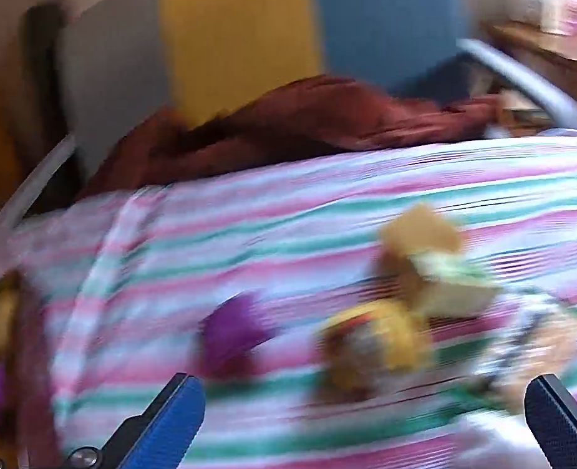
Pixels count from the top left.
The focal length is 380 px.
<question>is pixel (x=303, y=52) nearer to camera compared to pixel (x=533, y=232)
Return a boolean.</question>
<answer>false</answer>
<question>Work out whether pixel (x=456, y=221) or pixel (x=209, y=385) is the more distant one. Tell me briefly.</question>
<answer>That would be pixel (x=456, y=221).</answer>
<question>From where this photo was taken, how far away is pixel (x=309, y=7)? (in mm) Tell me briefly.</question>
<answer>That's 811mm.</answer>
